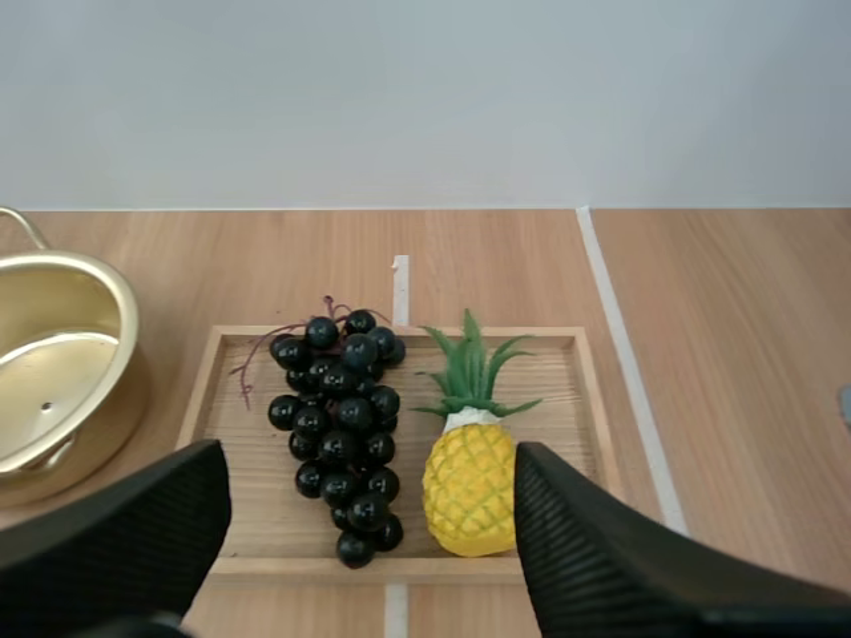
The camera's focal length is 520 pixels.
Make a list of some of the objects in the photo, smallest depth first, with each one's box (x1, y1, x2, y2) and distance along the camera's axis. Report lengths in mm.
- yellow toy pineapple: [416, 311, 540, 557]; 256 mm
- black grape bunch: [267, 296, 406, 569]; 286 mm
- wooden tray: [177, 327, 622, 584]; 293 mm
- gold metal pot: [0, 207, 149, 506]; 353 mm

